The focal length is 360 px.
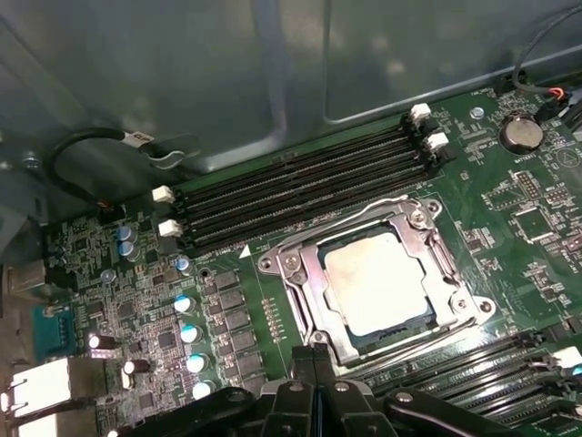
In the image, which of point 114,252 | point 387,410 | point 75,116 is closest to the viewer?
point 387,410

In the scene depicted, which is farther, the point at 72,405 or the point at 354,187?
the point at 354,187

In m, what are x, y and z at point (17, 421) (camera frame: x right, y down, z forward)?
(-0.107, 0.078, 0.141)

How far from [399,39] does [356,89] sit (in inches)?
1.24

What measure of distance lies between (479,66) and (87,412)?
0.882 feet

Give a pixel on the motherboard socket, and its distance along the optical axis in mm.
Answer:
[296,283], 180 mm

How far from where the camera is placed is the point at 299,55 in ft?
0.515

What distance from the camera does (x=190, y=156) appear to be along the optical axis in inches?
7.82

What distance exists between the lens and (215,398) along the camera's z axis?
10.3 cm

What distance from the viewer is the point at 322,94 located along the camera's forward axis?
18.4 centimetres

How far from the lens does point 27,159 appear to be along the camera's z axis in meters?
0.154

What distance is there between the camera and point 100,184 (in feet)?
0.615

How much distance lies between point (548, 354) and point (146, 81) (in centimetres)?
20.4

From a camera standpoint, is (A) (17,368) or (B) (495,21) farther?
(B) (495,21)

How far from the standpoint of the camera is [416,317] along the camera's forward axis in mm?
167

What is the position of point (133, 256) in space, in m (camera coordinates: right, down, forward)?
(-0.082, 0.018, 0.190)

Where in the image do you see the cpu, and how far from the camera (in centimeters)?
(377,283), 17.3 centimeters

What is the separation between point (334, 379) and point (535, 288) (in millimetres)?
119

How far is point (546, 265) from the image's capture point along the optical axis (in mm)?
179
